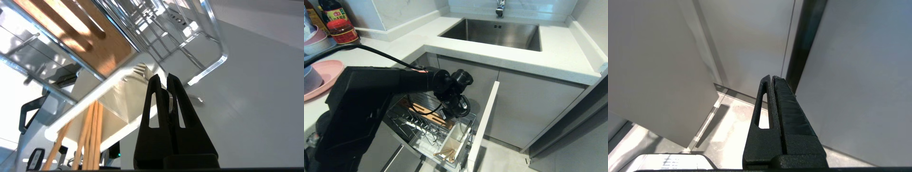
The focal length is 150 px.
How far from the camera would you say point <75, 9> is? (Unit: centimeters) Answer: 12.8
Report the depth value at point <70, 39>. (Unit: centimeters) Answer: 14.1
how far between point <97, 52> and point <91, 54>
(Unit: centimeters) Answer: 0.6
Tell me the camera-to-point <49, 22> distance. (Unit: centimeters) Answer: 13.0
